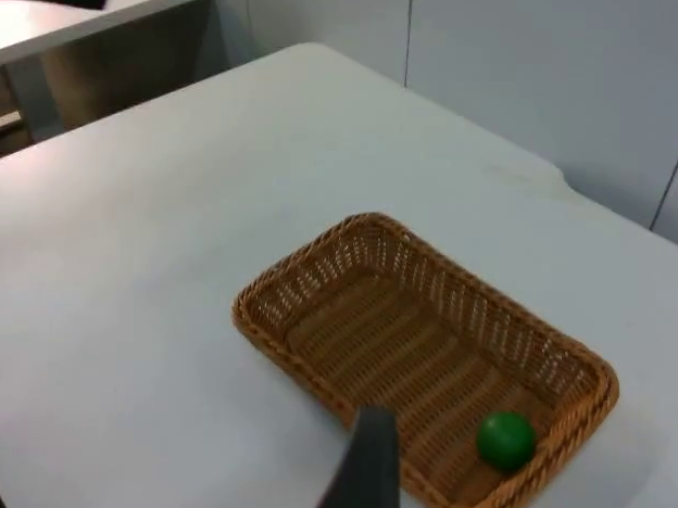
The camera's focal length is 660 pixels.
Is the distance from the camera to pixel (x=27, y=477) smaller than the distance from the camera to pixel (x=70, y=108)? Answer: yes
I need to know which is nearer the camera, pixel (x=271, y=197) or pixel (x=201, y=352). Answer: pixel (x=201, y=352)
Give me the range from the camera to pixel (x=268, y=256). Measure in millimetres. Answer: 711
